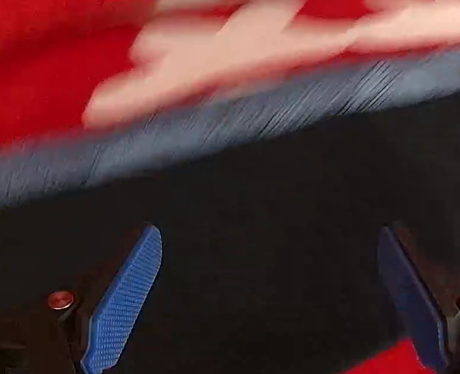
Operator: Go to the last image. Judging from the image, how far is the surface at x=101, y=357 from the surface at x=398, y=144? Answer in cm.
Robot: 17.8
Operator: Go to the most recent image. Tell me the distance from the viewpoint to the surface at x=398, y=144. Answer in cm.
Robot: 18.7
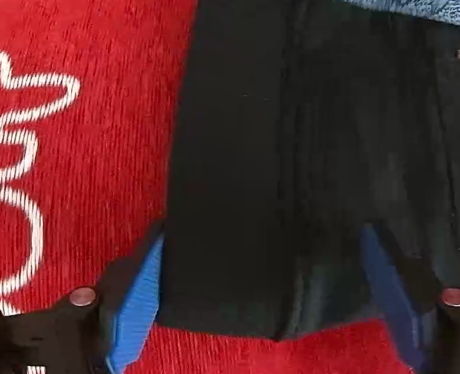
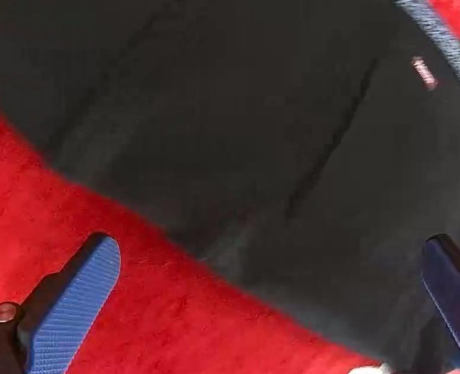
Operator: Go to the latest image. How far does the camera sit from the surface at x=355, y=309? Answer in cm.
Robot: 16.5
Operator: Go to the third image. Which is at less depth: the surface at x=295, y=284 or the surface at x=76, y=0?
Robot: surface at x=76, y=0
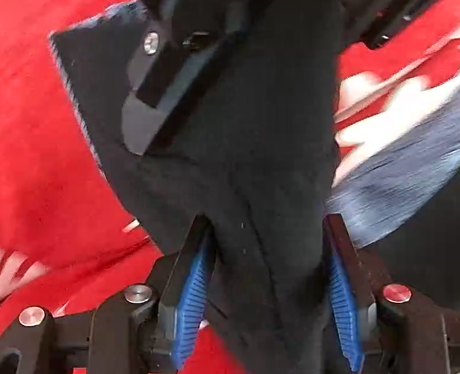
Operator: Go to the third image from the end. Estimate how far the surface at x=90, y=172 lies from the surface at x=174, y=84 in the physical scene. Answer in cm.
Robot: 4.6
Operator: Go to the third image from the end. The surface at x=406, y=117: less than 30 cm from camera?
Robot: yes
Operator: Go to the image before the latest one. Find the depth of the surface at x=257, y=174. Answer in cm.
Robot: 13.3
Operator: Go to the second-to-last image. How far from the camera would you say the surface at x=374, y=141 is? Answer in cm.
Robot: 15.5
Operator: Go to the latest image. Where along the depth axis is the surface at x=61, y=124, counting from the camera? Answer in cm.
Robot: 28.3
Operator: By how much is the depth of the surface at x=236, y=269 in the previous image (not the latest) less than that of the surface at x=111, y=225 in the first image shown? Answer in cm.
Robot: 3.8
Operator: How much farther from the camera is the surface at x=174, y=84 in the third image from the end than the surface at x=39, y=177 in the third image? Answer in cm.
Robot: 3.1
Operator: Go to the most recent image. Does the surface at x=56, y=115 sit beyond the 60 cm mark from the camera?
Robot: no
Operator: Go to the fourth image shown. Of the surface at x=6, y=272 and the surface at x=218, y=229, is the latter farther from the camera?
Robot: no
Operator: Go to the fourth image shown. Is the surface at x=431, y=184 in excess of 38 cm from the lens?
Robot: no
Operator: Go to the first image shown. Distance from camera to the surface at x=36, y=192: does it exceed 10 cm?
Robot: yes
